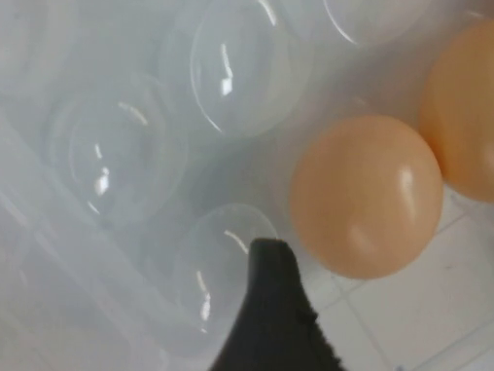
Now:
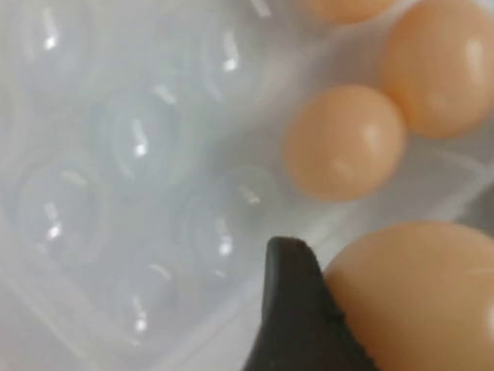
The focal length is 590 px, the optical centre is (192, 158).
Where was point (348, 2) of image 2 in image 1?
out of view
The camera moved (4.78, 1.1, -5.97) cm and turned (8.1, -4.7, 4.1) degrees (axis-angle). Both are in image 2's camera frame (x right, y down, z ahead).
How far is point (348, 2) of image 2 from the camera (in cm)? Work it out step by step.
Match in image 1: out of view, so can't triangulate
Depth by eye ≈ 21.4 cm
